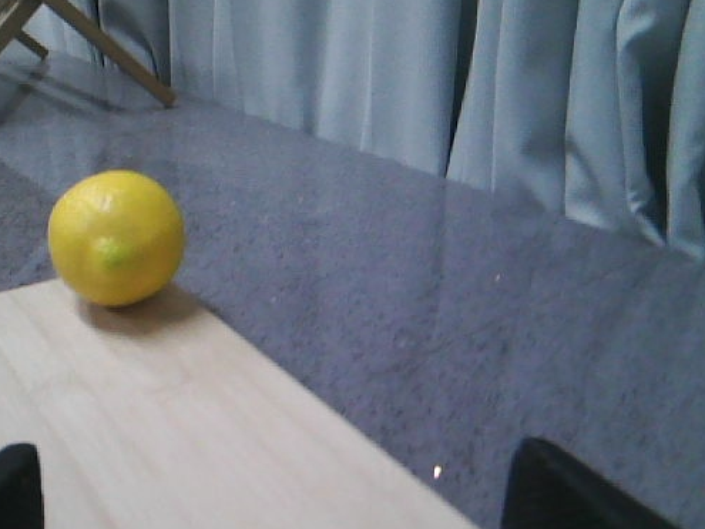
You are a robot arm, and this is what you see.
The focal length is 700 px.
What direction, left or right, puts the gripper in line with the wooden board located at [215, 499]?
Left.
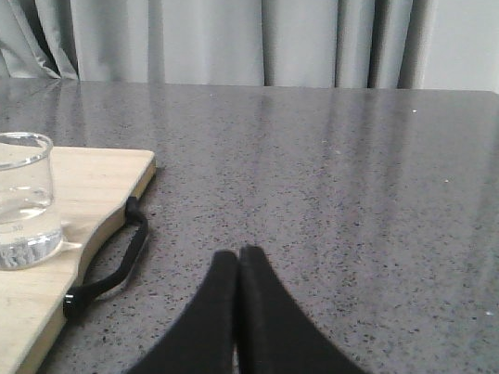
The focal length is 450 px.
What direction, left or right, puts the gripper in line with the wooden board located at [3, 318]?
Left.
